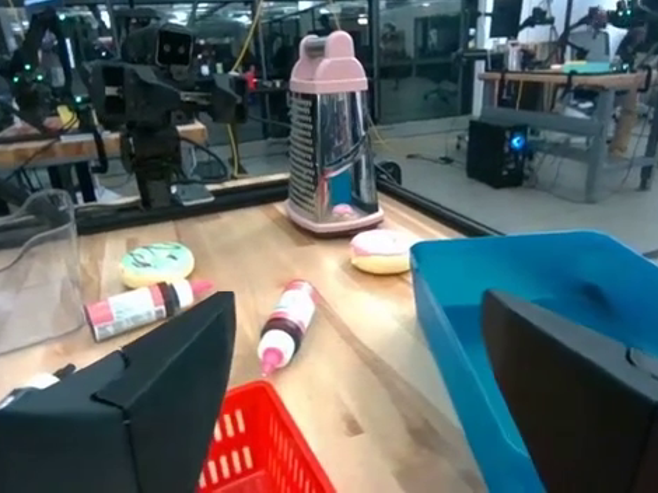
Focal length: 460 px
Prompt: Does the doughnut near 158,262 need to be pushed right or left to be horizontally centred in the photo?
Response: right

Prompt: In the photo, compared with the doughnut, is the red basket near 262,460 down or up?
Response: down

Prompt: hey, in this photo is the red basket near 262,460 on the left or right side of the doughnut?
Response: right

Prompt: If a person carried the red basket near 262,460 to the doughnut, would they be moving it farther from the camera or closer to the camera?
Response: farther

